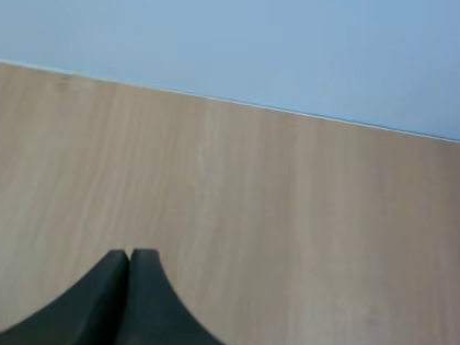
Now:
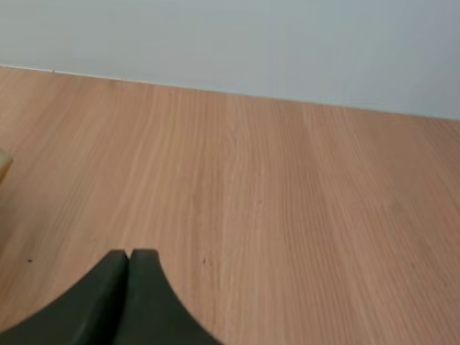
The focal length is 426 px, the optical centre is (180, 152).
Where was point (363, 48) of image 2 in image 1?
[388, 66]
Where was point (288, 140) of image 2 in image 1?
[269, 189]
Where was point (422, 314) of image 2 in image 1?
out of view
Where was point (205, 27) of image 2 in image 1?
[176, 29]
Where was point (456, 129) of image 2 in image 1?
out of view
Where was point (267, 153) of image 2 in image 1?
[239, 216]
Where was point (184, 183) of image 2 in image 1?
hidden
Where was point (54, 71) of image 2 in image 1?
out of view
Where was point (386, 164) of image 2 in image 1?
[379, 232]
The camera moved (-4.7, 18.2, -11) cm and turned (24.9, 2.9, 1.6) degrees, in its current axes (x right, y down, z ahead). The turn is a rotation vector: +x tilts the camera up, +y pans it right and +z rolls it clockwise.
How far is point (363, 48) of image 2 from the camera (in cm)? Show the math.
Same point in image 1: (388, 66)
Lens distortion: small
Corrected for the turn = (388, 66) rotated by (-24.9, -2.9, -1.6) degrees = (363, 249)
Disparity in y = 249 - 48 = 201 px
Pixels from centre = 249 - 152 = 97 px
Depth = (focal length * move down - pixels from centre * move ahead) / disparity = (426 * 18.2 - 97 * (-11)) / 201 = (7753.2 - (-1067)) / 201 = 8820.2 / 201 = 43.9 cm
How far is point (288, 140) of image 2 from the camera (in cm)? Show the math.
Same point in image 1: (269, 189)
Lens distortion: small
Corrected for the turn = (269, 189) rotated by (-24.9, -2.9, -1.6) degrees = (262, 392)
Disparity in y = 392 - 140 = 252 px
Pixels from centre = 392 - 152 = 240 px
Depth = (focal length * move down - pixels from centre * move ahead) / disparity = (426 * 18.2 - 240 * (-11)) / 252 = (7753.2 - (-2640)) / 252 = 10393.2 / 252 = 41.2 cm
